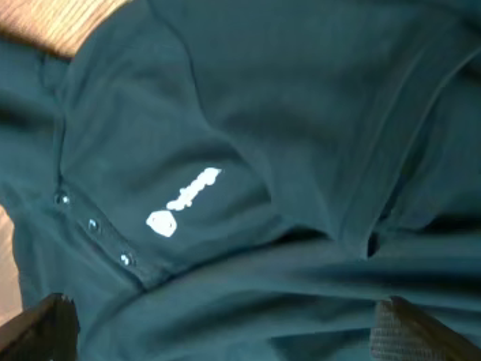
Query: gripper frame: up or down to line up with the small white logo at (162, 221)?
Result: Down.
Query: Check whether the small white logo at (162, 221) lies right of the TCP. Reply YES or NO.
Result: NO.
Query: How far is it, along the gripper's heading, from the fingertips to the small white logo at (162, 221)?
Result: About 21.1 cm.
